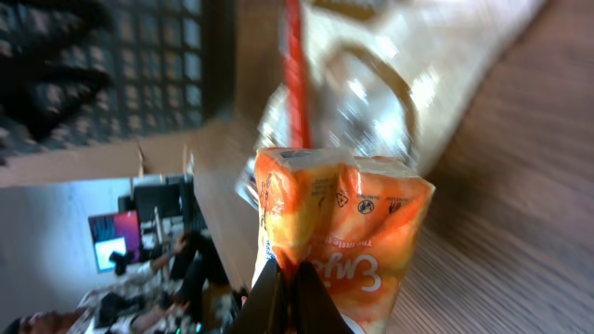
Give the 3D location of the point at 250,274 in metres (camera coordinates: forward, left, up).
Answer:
(0.410, 0.060, -0.148)

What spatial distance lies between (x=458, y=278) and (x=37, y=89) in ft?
1.096

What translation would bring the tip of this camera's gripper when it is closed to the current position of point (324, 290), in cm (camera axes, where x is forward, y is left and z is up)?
(-2.4, -0.7, 0.5)

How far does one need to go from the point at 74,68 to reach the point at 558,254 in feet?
1.206

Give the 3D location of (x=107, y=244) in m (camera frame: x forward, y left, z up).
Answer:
(2.933, 1.840, -0.773)

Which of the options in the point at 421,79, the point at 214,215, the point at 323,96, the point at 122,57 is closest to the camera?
the point at 421,79

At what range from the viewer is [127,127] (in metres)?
0.341

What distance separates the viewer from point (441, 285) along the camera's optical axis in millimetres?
138

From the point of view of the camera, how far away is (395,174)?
92 millimetres

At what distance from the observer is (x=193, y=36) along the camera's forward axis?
1.122 ft

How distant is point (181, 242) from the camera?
204.1 cm

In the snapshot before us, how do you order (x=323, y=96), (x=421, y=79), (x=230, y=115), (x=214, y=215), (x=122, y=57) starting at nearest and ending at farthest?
(x=421, y=79), (x=323, y=96), (x=122, y=57), (x=230, y=115), (x=214, y=215)

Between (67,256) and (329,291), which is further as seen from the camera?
(67,256)

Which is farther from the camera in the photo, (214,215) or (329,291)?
(214,215)

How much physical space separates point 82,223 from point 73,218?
0.370 feet

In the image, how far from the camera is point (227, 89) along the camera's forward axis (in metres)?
0.389

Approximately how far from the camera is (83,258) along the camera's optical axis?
146.66 inches

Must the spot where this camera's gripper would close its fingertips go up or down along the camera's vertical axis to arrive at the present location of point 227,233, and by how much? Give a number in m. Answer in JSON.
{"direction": "down", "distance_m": 0.076}

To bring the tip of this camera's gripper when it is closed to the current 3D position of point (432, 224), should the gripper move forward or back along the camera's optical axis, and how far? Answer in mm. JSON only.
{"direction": "forward", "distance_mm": 45}

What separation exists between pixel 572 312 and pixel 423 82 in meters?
0.091

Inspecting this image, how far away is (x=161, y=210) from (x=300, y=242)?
4020 millimetres

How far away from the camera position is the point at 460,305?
13.0 centimetres

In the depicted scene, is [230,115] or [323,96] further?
[230,115]

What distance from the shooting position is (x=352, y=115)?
0.144 metres

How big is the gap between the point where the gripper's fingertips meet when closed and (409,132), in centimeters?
7.8

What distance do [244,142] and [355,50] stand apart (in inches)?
10.39

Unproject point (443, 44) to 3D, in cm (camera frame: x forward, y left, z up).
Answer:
(10.8, -5.4, 4.4)
